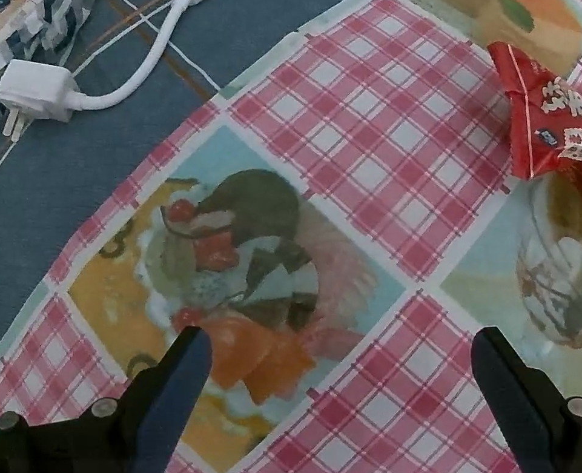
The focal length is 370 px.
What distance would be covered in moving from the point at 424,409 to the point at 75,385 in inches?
6.34

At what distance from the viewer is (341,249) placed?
153mm

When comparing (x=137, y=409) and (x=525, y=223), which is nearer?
(x=137, y=409)

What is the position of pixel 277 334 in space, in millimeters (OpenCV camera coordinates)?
(-6, 39, 147)

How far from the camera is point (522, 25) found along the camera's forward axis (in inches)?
6.87

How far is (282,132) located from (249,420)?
0.419ft

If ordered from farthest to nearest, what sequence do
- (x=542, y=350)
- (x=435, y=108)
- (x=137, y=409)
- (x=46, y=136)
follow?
(x=46, y=136) > (x=435, y=108) > (x=542, y=350) > (x=137, y=409)

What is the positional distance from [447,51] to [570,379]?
0.181 metres

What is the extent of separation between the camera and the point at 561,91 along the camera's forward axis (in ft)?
0.389

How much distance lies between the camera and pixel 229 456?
13.6 cm

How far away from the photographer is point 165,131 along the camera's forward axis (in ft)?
0.577

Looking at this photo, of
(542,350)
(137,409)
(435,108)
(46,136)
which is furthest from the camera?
(46,136)

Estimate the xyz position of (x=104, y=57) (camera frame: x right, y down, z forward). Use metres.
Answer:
(-0.122, -0.111, 0.195)

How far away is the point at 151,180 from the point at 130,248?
34mm

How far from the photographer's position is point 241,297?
152mm

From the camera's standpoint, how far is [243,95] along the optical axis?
0.176 m

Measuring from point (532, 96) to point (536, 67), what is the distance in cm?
1.8

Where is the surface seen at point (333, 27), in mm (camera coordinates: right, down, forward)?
(21, -116, 183)

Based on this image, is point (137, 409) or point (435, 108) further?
point (435, 108)

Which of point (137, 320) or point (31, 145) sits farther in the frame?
point (31, 145)

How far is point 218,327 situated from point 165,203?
0.062 m

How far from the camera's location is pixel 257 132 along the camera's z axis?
0.170 metres

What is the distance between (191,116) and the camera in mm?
176
